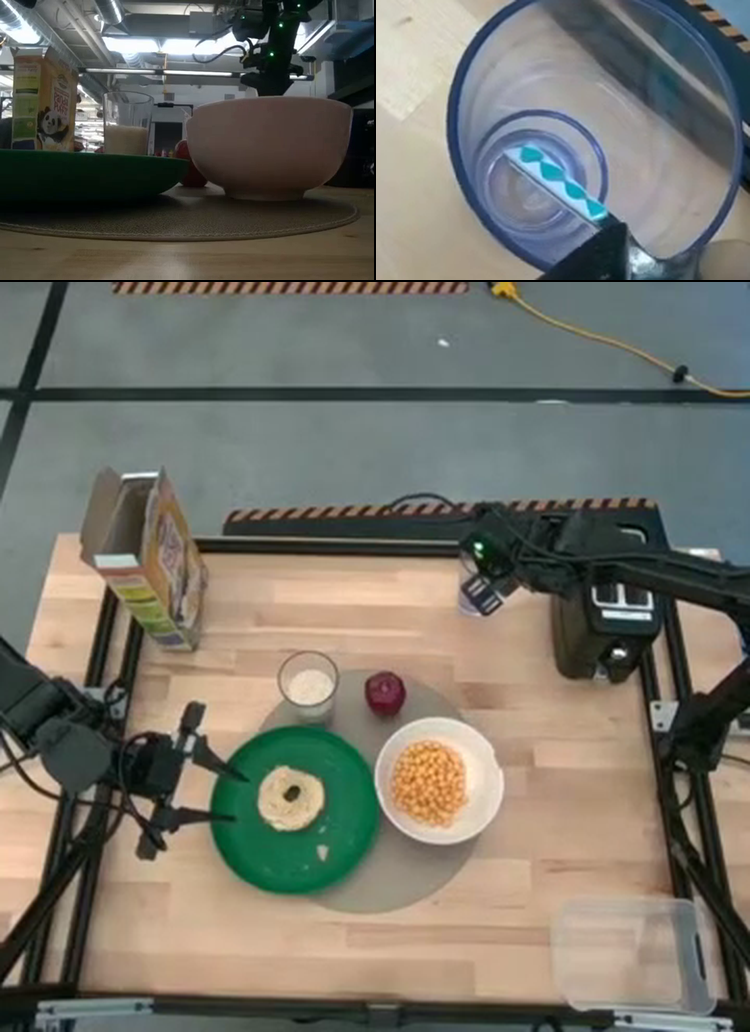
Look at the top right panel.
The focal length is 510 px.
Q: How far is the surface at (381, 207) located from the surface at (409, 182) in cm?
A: 1.8cm
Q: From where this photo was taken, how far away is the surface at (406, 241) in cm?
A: 26.5cm
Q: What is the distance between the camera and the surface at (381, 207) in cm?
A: 26.6cm
